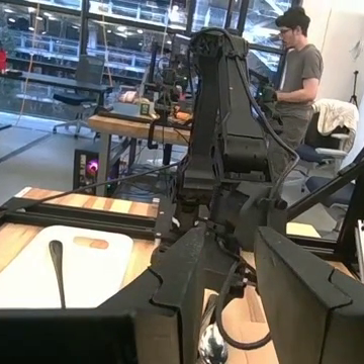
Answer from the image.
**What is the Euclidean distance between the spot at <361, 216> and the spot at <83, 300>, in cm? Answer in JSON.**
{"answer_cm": 56.2}

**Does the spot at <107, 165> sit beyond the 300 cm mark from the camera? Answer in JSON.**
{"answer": false}

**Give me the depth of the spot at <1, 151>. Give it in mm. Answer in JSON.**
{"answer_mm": 3622}

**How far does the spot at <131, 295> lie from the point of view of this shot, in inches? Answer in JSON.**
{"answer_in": 2.5}

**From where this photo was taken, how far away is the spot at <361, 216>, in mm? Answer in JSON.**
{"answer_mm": 666}

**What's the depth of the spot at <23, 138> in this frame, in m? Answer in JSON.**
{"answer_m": 4.130}

